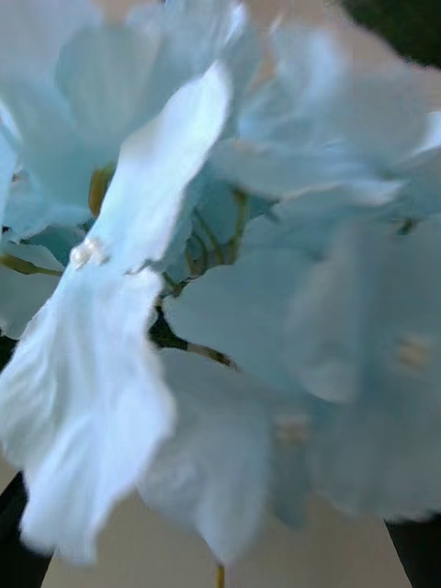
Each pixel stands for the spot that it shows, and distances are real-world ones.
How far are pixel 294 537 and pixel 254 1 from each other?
228 mm

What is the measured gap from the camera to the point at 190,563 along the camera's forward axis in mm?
133

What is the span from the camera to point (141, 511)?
0.450 ft

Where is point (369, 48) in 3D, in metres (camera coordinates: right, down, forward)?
(0.068, -0.109, 0.158)

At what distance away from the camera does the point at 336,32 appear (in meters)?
0.16

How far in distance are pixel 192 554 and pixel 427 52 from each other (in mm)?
225

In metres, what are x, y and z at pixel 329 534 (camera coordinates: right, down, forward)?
(0.042, 0.088, 0.131)

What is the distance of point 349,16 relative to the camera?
6.30 inches

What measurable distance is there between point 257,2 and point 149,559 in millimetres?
242

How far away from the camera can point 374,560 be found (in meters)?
0.13

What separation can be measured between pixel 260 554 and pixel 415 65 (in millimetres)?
208

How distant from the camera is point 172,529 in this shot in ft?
0.44

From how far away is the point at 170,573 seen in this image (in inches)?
5.25

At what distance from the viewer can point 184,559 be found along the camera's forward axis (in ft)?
0.44
